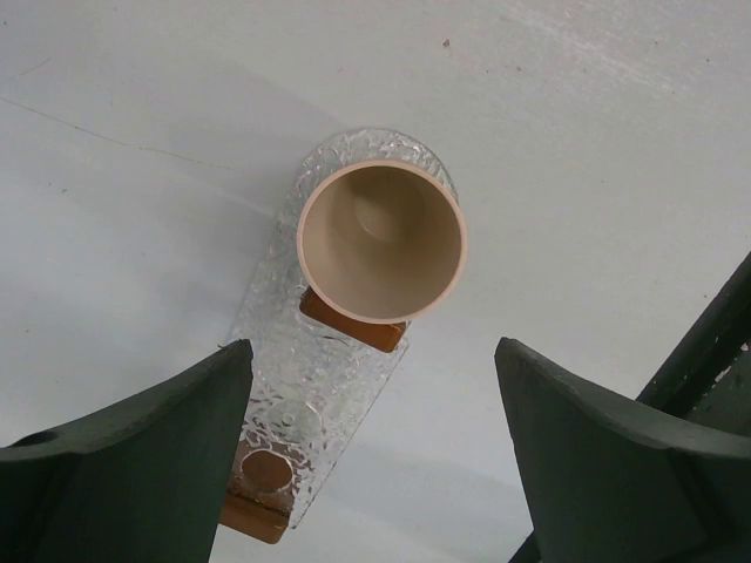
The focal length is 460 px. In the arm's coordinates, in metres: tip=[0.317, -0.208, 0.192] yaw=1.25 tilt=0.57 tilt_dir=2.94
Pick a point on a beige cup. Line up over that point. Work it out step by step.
Beige cup: pixel (381, 231)
Going straight down, the gripper lands at: (396, 231)
Error right in the picture: about -0.009 m
Error up in the picture: about 0.000 m
Picture right, in the arm's axes = (cos(yaw), sin(yaw)) = (cos(1.25), sin(1.25)) = (0.315, 0.949)
Picture up, in the arm's axes = (-sin(yaw), cos(yaw)) = (-0.949, 0.315)
Move = error right * picture right + error up * picture up = -0.009 * (0.315, 0.949) + 0.000 * (-0.949, 0.315) = (-0.003, -0.009) m
Target = tip + move = (0.317, -0.208) + (-0.003, -0.009) = (0.314, -0.217) m
Length of the move = sqrt((-0.003)^2 + (-0.009)^2) = 0.009 m
Lined up before the move (within 0.02 m)? 0.009 < 0.02, so yes
